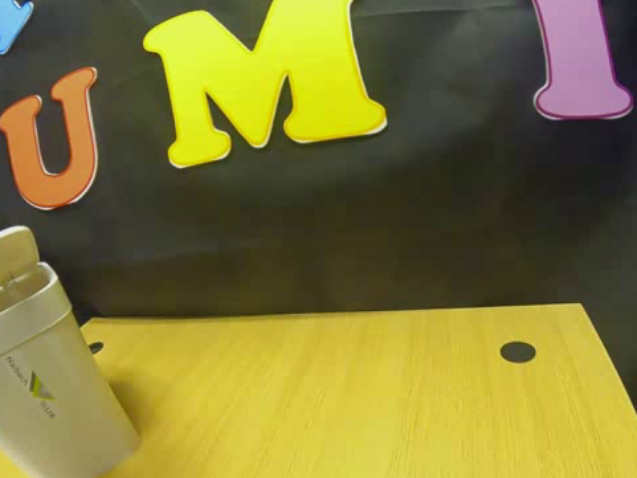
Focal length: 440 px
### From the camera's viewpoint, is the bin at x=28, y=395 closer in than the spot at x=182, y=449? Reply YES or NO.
YES

